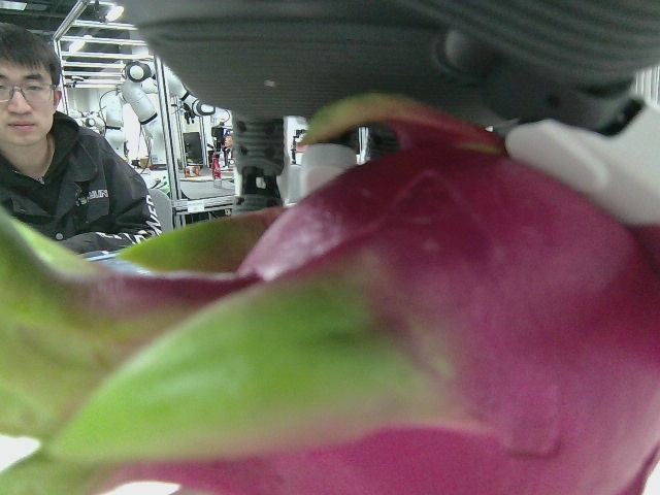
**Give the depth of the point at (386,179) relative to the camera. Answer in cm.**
8.4 cm.

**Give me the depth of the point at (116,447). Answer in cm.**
7.3 cm.

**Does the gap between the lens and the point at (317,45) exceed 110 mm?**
Nope.

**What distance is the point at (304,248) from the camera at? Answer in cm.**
8.1 cm.

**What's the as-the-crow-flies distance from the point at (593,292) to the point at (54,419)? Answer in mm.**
88 mm.

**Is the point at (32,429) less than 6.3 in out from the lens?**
Yep.

